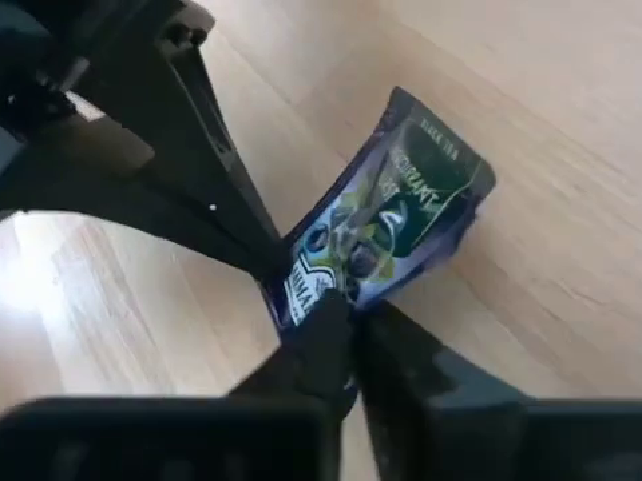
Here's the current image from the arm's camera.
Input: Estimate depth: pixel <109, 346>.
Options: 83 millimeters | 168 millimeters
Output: 168 millimeters
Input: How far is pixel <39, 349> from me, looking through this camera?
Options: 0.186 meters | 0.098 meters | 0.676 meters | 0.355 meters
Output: 0.186 meters
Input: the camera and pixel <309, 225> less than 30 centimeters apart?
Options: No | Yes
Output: Yes
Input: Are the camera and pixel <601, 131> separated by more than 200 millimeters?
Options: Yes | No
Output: No
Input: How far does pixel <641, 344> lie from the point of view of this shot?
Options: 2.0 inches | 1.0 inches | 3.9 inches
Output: 3.9 inches
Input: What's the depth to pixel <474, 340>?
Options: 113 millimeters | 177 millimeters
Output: 113 millimeters
